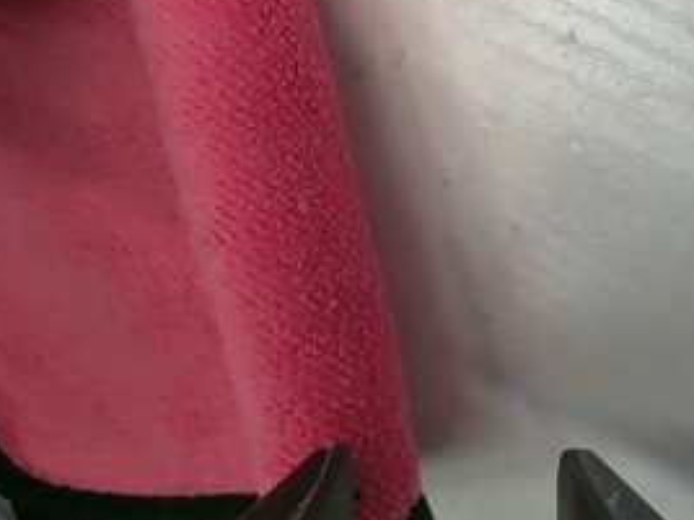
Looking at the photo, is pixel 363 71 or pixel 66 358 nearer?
pixel 363 71

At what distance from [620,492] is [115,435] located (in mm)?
125

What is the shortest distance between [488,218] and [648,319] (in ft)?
0.099

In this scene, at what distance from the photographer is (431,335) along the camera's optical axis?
0.583ft

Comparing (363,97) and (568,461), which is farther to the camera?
(363,97)

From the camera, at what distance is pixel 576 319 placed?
0.159m

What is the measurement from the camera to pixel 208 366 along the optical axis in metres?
0.194

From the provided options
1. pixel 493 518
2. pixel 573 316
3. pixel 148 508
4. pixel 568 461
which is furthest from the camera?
pixel 148 508

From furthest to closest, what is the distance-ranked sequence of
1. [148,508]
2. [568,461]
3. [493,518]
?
1. [148,508]
2. [493,518]
3. [568,461]

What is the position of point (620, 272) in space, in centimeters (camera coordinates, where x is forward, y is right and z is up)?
(15.1, 4.1, -0.2)

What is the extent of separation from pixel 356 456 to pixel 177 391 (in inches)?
2.22

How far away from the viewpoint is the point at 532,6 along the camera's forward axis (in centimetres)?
14.5

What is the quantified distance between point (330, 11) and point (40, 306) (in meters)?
0.090

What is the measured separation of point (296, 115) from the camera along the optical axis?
0.151m

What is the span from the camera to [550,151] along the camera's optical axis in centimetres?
15.1

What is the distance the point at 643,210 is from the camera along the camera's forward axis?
145 millimetres

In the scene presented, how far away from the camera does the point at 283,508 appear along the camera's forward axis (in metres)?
0.116

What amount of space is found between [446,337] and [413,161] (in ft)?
0.102

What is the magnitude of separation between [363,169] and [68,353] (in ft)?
0.261

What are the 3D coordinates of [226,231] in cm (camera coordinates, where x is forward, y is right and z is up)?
(15.3, -1.7, 0.4)

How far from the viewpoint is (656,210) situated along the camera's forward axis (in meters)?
0.144

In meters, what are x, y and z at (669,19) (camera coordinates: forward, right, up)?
(0.134, 0.043, 0.032)
